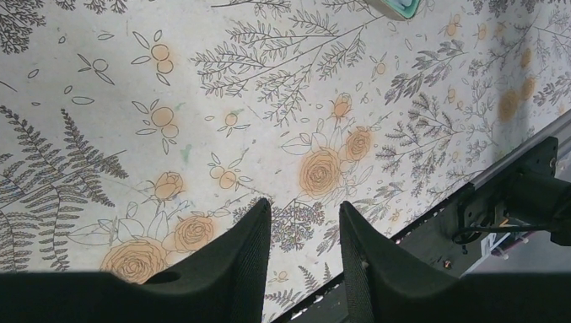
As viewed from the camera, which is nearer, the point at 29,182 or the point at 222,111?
the point at 29,182

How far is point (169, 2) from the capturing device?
20.5 centimetres

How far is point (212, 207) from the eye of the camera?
254mm

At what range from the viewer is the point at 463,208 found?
39.6 centimetres

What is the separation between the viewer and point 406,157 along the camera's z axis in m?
0.34

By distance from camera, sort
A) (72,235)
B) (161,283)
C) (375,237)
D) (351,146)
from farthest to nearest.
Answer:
(351,146)
(72,235)
(375,237)
(161,283)

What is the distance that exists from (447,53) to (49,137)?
12.34 inches

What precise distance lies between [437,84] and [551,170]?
286mm

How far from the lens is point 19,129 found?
0.622 feet

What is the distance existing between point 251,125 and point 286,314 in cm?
17.4

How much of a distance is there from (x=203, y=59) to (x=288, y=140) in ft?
0.27

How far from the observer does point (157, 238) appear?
0.790 ft

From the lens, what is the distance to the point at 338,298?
0.34 m

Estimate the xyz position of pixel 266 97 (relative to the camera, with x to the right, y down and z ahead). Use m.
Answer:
(-0.013, -0.044, 0.249)

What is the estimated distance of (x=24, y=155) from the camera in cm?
19.4

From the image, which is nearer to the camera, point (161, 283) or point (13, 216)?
point (161, 283)

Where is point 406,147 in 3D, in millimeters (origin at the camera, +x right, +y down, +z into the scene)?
(114, -13, 332)

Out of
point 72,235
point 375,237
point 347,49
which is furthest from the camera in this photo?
point 347,49

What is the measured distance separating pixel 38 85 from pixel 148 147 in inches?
2.41

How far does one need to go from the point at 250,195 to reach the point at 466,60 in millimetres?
248

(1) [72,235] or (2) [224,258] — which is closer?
(2) [224,258]

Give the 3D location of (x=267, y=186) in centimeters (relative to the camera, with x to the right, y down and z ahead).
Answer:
(-1.3, 1.9, 27.1)

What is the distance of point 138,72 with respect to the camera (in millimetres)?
207
